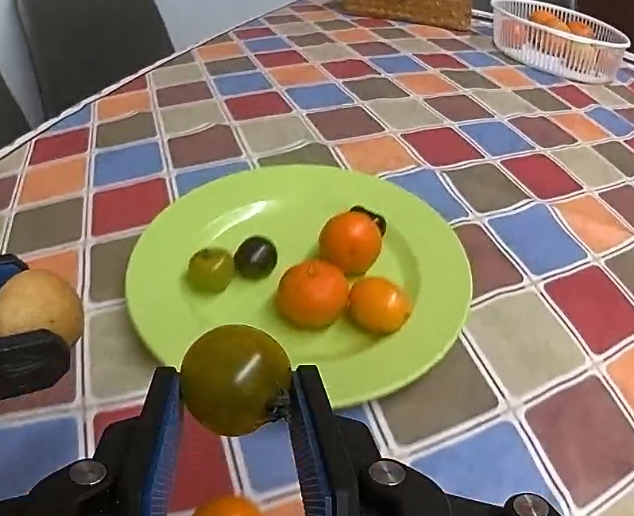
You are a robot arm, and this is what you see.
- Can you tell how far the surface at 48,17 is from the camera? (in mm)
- 853 mm
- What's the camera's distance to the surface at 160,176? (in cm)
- 42.1 cm
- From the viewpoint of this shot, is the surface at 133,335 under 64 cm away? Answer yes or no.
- yes
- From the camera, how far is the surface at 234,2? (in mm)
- 1525 mm
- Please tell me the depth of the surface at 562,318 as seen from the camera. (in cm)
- 30.3 cm
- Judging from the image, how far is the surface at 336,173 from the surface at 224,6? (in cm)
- 138.1 cm
